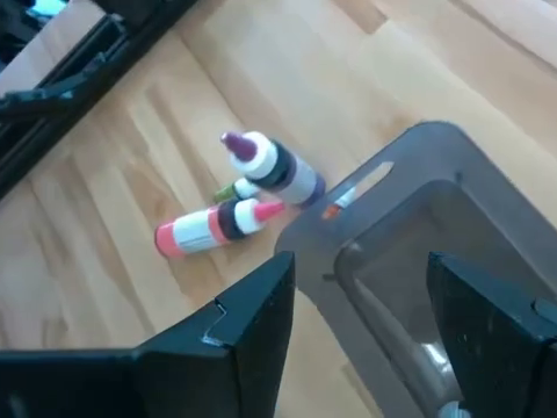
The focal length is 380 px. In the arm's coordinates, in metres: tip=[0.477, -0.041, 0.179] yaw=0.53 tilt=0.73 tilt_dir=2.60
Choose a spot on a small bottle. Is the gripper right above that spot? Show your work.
Small bottle: at (217, 225)
Spot straight below the gripper: (447, 296)
Offset right in the picture ≈ -0.178 m
Offset up in the picture ≈ 0.058 m
Picture right, in the arm's axes = (cos(yaw), sin(yaw)) = (cos(0.53), sin(0.53)) = (0.863, 0.506)
Picture up, in the arm's axes = (-sin(yaw), cos(yaw)) = (-0.506, 0.863)
Move = offset right * picture right + offset up * picture up = -0.178 * (0.863, 0.506) + 0.058 * (-0.506, 0.863) = (-0.183, -0.040) m
New position = tip + move = (0.477, -0.041) + (-0.183, -0.040) = (0.294, -0.081) m
Distance to move = sqrt((-0.183)^2 + (-0.040)^2) = 0.187 m
Lined up (within 0.02 m)? 0.187 >= 0.02, so no
